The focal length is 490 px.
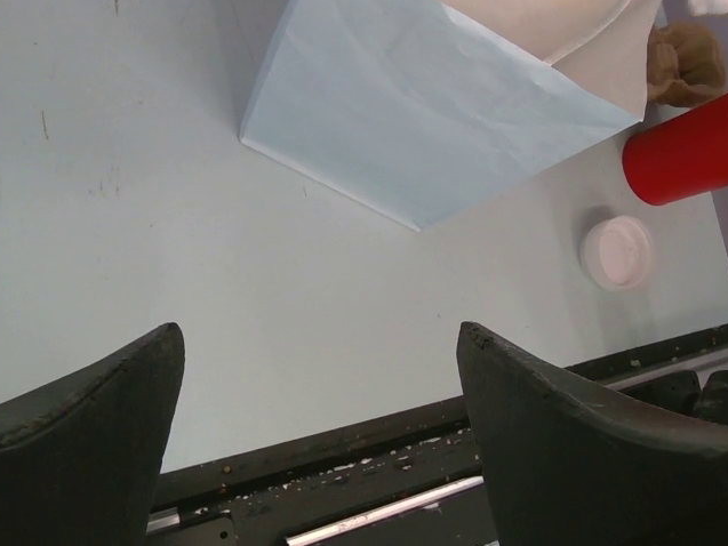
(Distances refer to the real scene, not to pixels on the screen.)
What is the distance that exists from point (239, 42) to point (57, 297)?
304 millimetres

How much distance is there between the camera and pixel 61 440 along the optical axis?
7.7 cm

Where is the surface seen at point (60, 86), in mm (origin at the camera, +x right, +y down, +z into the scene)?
(-271, -167, 415)

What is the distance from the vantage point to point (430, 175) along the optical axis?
42.2 cm

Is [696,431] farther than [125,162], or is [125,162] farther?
[125,162]

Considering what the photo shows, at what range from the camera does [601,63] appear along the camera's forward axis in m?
0.296

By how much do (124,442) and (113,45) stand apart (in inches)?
18.06

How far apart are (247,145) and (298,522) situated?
361 mm

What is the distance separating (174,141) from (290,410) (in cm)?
27.7

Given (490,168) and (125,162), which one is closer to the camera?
(490,168)

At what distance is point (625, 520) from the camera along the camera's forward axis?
0.070m

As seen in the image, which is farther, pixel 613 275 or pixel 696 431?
pixel 613 275

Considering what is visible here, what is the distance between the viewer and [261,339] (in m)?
0.456

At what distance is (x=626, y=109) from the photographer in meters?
0.294

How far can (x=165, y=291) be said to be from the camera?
1.400ft

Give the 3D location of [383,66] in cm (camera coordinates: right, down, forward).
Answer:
(1.2, -13.0, 31.1)

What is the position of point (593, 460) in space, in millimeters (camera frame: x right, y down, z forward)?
(35, 29, 77)

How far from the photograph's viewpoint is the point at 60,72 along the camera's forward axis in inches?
16.39

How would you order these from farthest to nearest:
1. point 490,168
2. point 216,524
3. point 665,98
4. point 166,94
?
1. point 665,98
2. point 166,94
3. point 216,524
4. point 490,168

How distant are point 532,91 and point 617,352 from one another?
1.502ft

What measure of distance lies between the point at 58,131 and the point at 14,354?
0.194 meters

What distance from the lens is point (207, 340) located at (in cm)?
43.6

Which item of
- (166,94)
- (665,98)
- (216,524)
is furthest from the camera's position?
(665,98)
